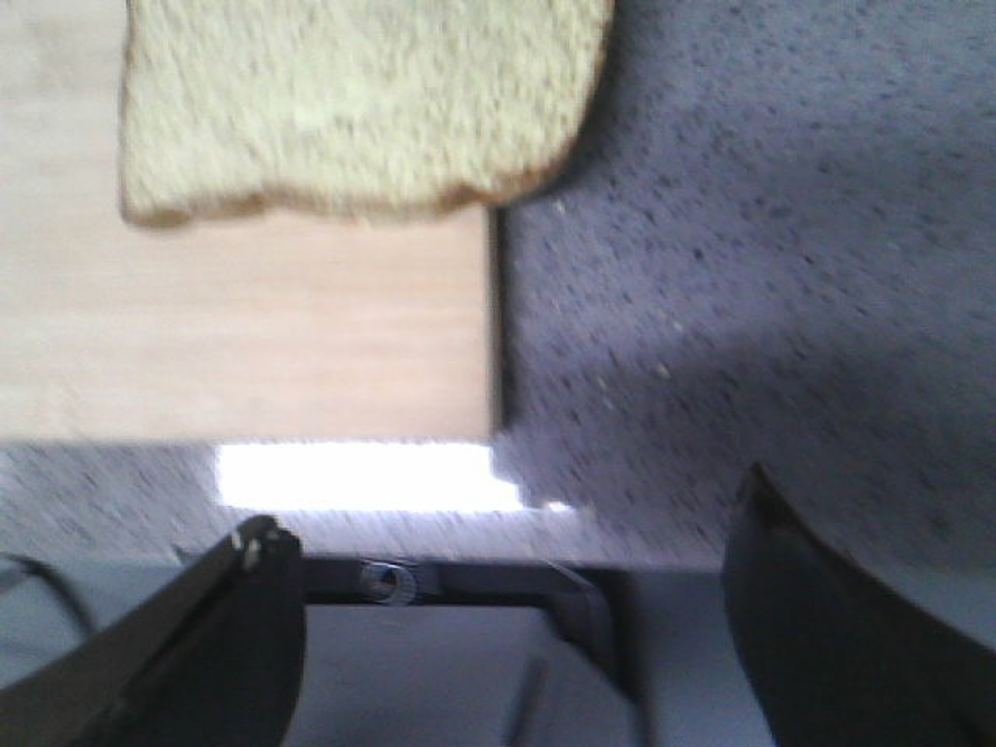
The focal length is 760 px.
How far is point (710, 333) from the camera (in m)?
0.229
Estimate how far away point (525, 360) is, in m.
0.239
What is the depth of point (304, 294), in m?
0.235
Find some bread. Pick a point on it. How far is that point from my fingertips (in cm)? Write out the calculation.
Where the fingertips would meet: at (512, 565), depth ≈ 11.7 cm
Bread: at (378, 109), depth ≈ 21.3 cm
Ahead = object depth - fingertip depth = 21.3 - 11.7 = 9.6 cm
Right of the fingertips ≈ -3.5 cm
Down from the fingertips ≈ -10.0 cm
Straight-line distance = √(ahead² + right² + down²) = √(9.6² + (-3.5)² + (-10.0)²) = 14.3 cm
